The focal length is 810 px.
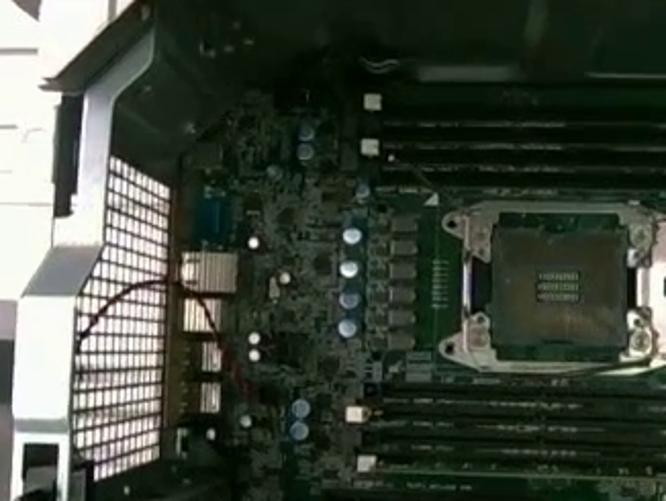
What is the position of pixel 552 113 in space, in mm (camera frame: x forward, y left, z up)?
(358, -98, 61)

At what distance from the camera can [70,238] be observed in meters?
0.241

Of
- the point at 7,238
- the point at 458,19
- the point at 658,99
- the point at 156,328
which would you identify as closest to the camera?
the point at 458,19

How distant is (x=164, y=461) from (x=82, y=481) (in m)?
0.101

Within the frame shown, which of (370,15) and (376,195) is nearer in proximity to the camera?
(370,15)

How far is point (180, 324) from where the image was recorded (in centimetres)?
34.3

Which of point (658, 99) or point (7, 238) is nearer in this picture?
point (658, 99)

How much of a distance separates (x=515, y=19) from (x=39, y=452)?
8.20 inches

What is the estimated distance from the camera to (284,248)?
369mm

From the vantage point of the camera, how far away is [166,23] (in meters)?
0.255

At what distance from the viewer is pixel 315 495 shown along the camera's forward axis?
13.94 inches

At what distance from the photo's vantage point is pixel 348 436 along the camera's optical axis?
0.338m

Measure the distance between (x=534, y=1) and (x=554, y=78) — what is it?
3.77 inches

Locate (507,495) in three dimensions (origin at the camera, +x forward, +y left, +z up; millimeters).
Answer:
(341, -75, -106)

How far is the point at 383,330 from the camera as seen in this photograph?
1.170ft

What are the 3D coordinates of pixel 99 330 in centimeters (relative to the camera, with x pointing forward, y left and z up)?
(27.3, 7.7, -2.7)

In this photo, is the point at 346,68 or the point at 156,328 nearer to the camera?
the point at 156,328

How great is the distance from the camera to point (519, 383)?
0.346 m

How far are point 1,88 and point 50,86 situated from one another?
0.659 ft

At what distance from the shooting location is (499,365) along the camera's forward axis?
0.348 m

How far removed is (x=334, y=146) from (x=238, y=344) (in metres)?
0.099

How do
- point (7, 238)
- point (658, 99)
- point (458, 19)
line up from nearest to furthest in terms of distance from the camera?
point (458, 19), point (658, 99), point (7, 238)

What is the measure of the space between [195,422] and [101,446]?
0.265 feet
